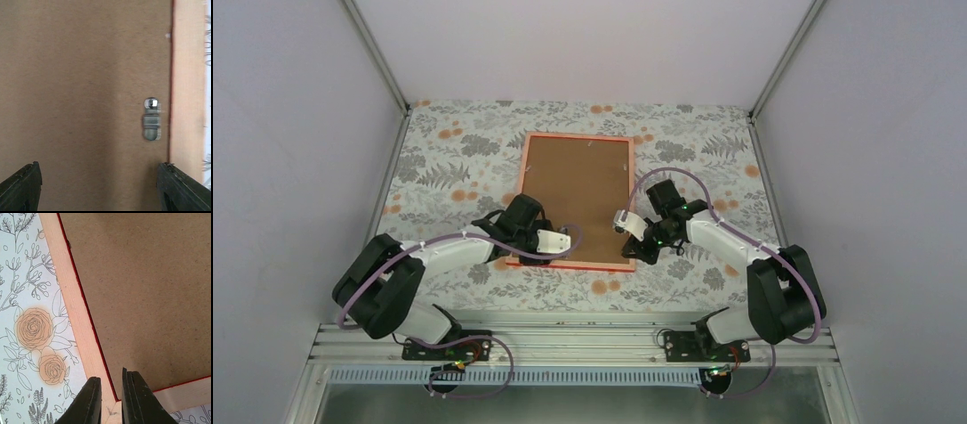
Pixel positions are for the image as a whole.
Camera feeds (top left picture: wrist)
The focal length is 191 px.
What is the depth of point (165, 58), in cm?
10.1
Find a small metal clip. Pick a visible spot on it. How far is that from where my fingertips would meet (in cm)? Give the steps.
Where the fingertips would meet: at (98, 173), depth ≈ 9.5 cm
Small metal clip: at (152, 125), depth ≈ 10.2 cm
Ahead = object depth − fingertip depth = 10.2 − 9.5 = 0.7 cm
Right of the fingertips ≈ 2.9 cm
Down from the fingertips ≈ -2.3 cm
Total distance = √(ahead² + right² + down²) = √(0.7² + 2.9² + (-2.3)²) = 3.8 cm
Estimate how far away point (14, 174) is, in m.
0.078
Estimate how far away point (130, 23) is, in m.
0.108
